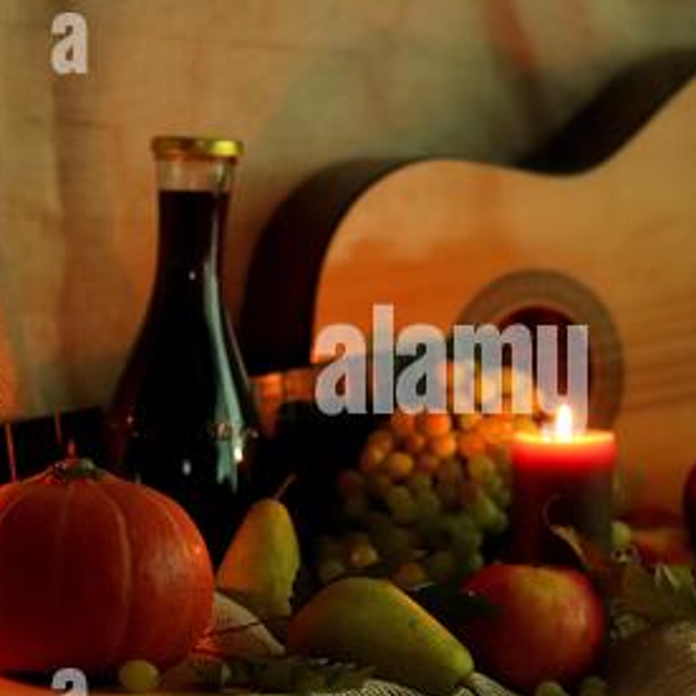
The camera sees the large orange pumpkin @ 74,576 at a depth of 4.5 feet.
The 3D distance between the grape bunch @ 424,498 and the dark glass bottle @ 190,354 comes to 0.5 feet.
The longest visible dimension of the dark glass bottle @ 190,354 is 0.8 feet.
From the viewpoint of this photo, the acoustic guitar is 6.3 feet away.
